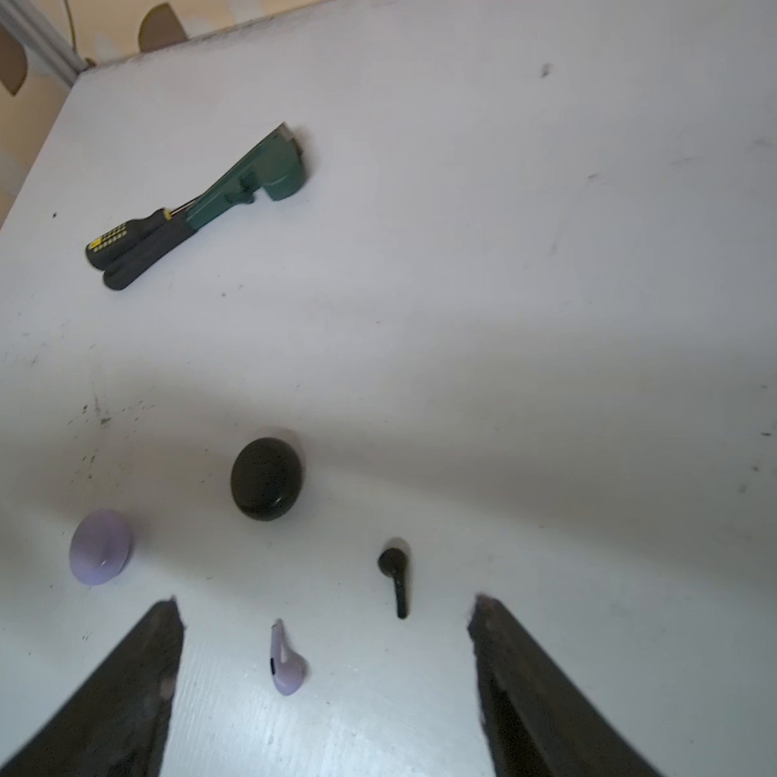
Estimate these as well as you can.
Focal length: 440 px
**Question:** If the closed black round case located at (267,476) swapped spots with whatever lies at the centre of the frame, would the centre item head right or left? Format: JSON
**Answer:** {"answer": "left"}

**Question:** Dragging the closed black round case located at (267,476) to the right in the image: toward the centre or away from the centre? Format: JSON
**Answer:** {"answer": "toward the centre"}

